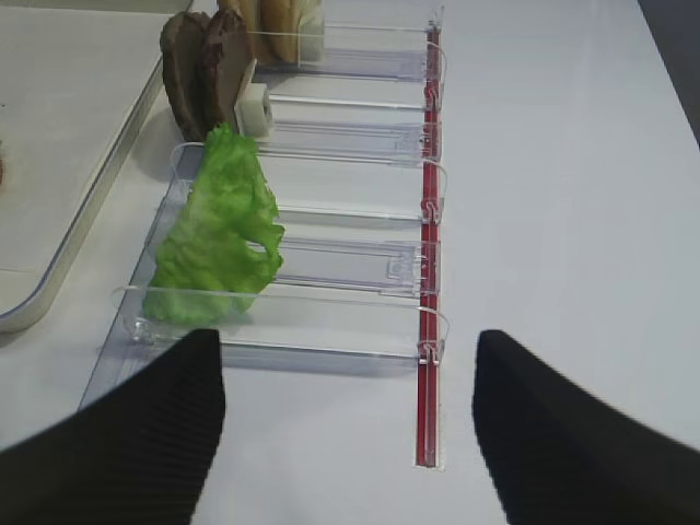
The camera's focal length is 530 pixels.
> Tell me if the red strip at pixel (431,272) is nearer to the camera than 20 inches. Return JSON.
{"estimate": true}
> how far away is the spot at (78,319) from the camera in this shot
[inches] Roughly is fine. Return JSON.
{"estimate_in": 12}
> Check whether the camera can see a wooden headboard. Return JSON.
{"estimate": false}
